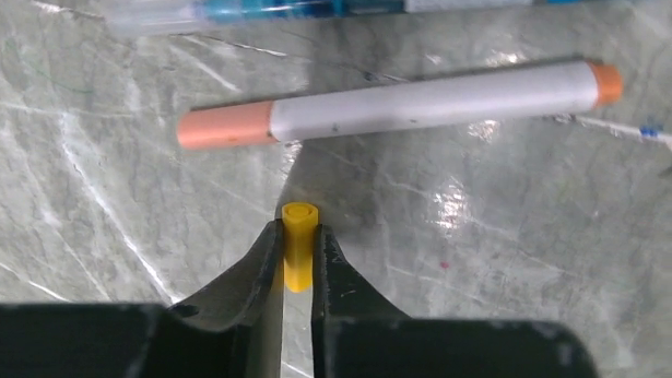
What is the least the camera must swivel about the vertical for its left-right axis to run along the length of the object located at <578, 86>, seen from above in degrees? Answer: 9
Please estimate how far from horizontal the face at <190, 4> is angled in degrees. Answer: 26
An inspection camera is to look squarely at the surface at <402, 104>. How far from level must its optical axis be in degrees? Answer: 58
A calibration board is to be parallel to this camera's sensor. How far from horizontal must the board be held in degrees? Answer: 29
